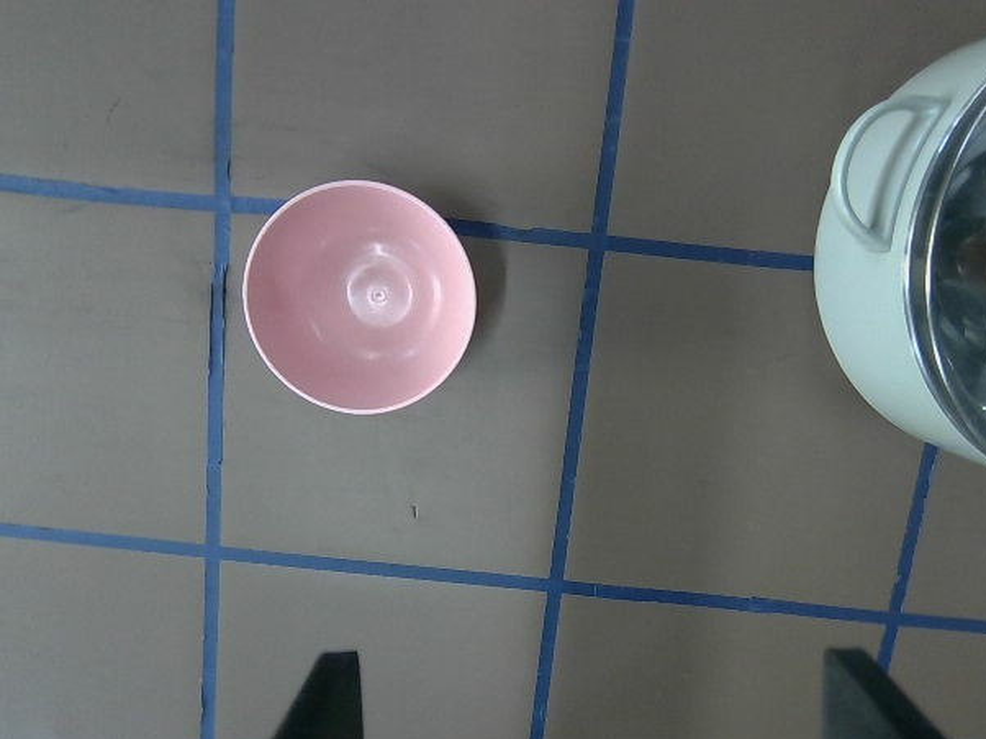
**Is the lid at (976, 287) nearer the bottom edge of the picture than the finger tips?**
No.

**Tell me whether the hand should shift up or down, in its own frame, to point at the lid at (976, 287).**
Up.

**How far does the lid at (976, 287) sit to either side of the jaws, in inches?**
9.7 in right.

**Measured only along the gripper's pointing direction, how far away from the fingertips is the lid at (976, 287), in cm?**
About 28.8 cm.

